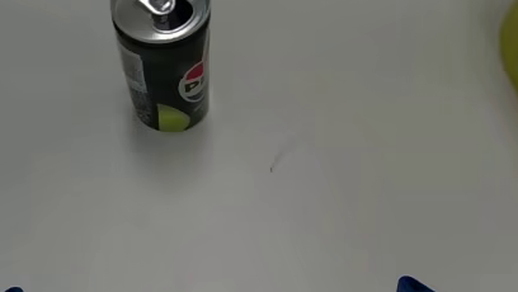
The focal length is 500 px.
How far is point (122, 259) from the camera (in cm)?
29.6
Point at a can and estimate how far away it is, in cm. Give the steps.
Pixel: (161, 27)
Edge pixels: (119, 48), (207, 48)
Apparent size = 207 − 119 = 88 px
True size ≈ 4.6 cm
Distance from the camera = focal length × true size ÷ apparent size = 500 × 4.6 ÷ 88 = 26.1 cm
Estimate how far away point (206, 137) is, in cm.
33.2
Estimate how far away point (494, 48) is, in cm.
37.3
